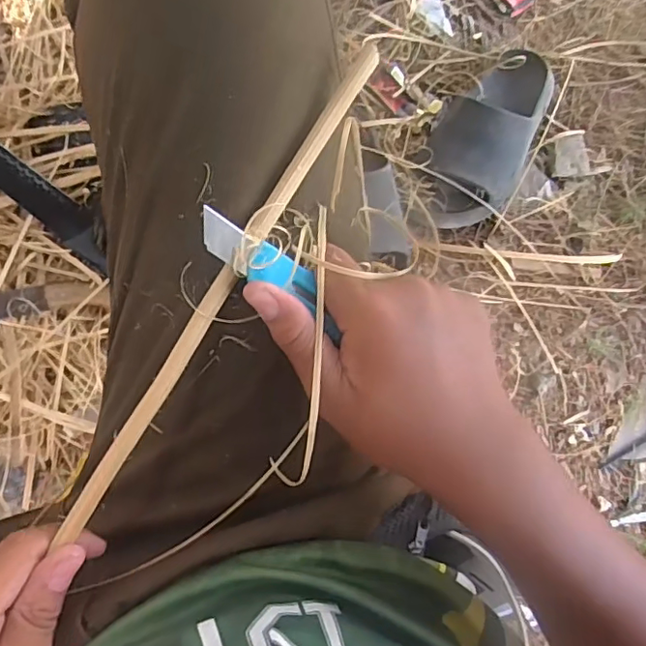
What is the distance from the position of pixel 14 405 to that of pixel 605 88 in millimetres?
836

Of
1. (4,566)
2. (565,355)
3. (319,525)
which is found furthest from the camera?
(565,355)

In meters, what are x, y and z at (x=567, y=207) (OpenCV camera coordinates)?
(0.314, -0.149, 0.718)

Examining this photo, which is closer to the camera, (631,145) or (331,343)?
(331,343)

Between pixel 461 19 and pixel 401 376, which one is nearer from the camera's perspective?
pixel 401 376

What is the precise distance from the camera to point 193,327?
264 mm

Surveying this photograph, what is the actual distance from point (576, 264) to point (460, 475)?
544mm

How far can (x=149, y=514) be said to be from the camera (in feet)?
1.032

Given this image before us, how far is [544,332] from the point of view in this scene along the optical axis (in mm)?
704

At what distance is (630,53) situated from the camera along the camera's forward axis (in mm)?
764

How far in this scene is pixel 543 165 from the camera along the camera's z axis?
722 mm

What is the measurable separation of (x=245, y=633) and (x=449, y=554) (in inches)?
6.00

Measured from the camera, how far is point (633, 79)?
75.7 cm

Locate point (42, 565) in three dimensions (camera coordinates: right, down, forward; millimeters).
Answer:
(-125, 108, 248)

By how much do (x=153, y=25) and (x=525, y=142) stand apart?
0.548 metres

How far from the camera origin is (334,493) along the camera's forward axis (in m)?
0.314

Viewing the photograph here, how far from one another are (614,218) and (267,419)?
0.633 m

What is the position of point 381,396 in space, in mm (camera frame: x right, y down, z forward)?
(27, 34, 259)

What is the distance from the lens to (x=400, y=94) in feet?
2.382

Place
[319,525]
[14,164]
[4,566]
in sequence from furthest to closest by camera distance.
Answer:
[14,164] > [319,525] > [4,566]

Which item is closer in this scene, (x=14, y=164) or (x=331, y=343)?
(x=331, y=343)

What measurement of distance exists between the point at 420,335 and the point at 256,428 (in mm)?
101

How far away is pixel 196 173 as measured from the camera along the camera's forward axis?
0.260 meters
